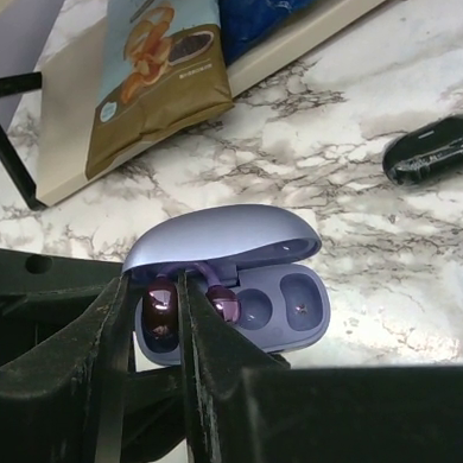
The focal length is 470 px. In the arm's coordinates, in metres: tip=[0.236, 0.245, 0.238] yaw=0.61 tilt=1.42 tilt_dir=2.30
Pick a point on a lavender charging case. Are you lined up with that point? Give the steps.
Lavender charging case: at (253, 243)
Where the gripper would land if lowered straight down: (153, 290)
Gap right in the image ≈ 0.036 m
Gap up in the image ≈ 0.006 m
Image right, in the arm's axes = (cos(yaw), sin(yaw)) = (cos(0.61), sin(0.61)) = (0.820, 0.573)
Image up, in the arm's axes = (-sin(yaw), cos(yaw)) = (-0.573, 0.820)
Move = gap right × image right + gap up × image up = 0.036 × (0.820, 0.573) + 0.006 × (-0.573, 0.820) = (0.026, 0.026) m
Target = tip + move = (0.236, 0.245) + (0.026, 0.026) = (0.262, 0.271) m
Distance to move = √(0.026² + 0.026²) = 0.037 m
Lined up (within 0.02 m)? 0.037 ≥ 0.02, so no
